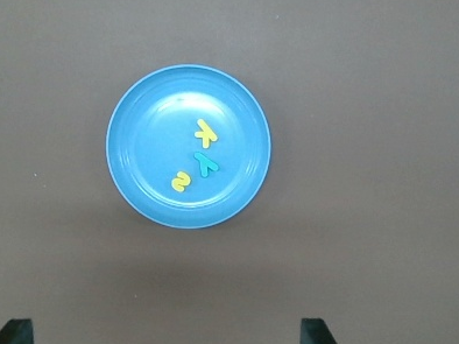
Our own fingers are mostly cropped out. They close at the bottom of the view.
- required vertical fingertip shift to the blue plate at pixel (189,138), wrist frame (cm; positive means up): 5
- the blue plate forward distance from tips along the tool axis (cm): 40
